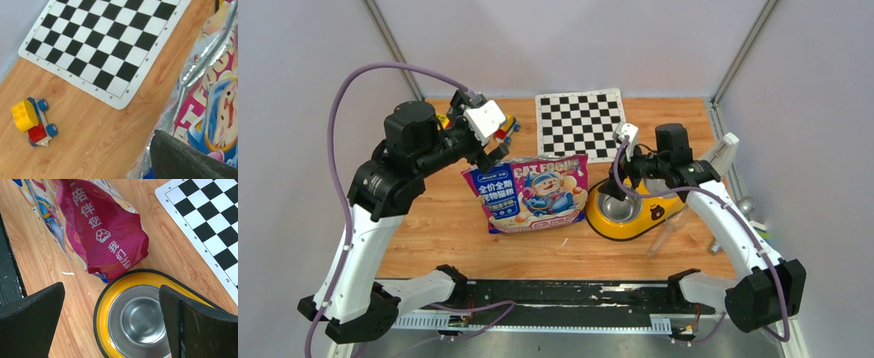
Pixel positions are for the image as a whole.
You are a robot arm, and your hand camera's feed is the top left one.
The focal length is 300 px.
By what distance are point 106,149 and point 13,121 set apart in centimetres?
24.5

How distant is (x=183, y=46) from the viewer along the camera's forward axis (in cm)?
61.3

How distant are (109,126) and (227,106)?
0.303m

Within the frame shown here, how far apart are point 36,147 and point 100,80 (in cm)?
20.1

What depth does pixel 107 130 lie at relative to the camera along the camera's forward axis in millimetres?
601

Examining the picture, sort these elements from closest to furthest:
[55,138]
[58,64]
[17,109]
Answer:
1. [17,109]
2. [55,138]
3. [58,64]

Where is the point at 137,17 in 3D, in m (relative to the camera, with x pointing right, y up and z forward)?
(0.036, 0.154, 0.669)

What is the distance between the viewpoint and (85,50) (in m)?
0.684

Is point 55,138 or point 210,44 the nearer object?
point 210,44

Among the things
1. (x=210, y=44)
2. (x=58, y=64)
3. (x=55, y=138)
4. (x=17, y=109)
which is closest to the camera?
(x=210, y=44)

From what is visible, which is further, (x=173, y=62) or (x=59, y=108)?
(x=59, y=108)

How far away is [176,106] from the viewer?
256 millimetres

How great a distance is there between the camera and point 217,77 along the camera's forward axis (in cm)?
30.8

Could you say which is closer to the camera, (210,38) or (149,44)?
(210,38)

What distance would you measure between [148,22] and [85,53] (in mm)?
150

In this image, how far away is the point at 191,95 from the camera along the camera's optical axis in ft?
0.907

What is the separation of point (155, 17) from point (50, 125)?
1.024 feet

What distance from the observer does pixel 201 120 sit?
11.69 inches

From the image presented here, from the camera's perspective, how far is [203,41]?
0.950 feet

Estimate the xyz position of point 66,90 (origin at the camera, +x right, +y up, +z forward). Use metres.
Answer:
(-0.117, -0.003, 0.663)

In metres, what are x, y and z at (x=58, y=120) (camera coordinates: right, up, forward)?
(-0.132, -0.067, 0.644)

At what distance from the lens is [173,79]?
595 millimetres

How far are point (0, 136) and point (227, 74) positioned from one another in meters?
0.539
